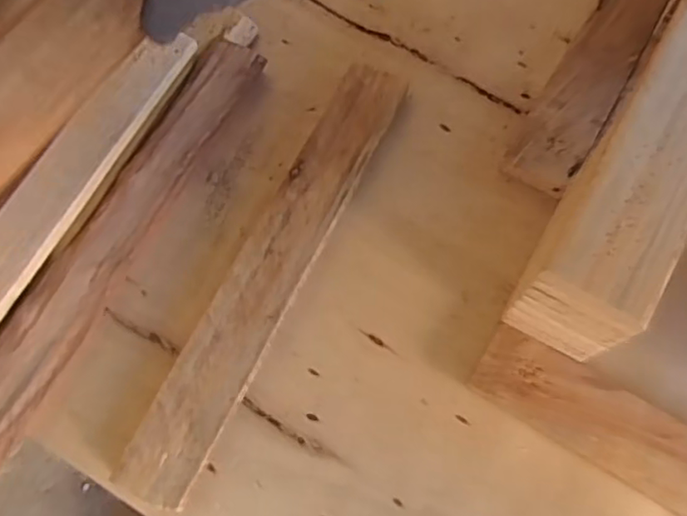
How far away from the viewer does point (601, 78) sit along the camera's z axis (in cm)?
46.0

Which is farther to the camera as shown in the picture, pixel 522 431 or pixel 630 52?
pixel 630 52

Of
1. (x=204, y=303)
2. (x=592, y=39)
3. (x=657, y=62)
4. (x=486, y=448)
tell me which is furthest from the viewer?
(x=592, y=39)

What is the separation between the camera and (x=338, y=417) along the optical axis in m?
0.40

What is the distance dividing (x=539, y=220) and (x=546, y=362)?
4.44 inches

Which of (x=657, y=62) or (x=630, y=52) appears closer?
(x=657, y=62)

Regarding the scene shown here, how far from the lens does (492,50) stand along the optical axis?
0.49m

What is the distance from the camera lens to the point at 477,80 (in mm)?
485

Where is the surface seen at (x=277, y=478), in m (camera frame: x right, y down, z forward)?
(-0.042, 0.143, 0.381)

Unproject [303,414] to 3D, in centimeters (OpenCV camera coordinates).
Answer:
(-2.6, 10.5, 39.6)

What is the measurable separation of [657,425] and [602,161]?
0.17m

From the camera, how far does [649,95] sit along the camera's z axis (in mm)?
336

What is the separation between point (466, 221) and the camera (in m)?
0.43

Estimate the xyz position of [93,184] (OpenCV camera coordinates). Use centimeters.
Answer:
(-17.8, -5.2, 43.1)

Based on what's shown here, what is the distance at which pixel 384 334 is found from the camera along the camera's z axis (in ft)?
1.35

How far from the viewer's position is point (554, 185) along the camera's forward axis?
43.5cm

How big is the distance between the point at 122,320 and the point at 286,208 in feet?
0.46

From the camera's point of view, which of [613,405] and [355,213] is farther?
[355,213]

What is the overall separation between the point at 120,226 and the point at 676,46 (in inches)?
14.69

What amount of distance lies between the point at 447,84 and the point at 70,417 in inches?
14.59

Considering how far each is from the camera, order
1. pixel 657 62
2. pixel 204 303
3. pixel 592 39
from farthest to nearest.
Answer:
pixel 592 39, pixel 204 303, pixel 657 62

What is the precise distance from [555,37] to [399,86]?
0.14 metres

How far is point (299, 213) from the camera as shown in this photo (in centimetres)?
42.8
